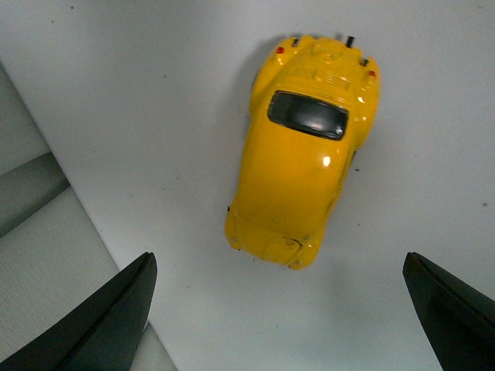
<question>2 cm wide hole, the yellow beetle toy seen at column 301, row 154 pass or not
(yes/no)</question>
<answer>No.</answer>
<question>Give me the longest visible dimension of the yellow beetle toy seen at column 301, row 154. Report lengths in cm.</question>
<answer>Roughly 9.4 cm.</answer>
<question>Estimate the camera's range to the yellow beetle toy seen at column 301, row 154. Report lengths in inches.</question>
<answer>Roughly 4.1 in.</answer>
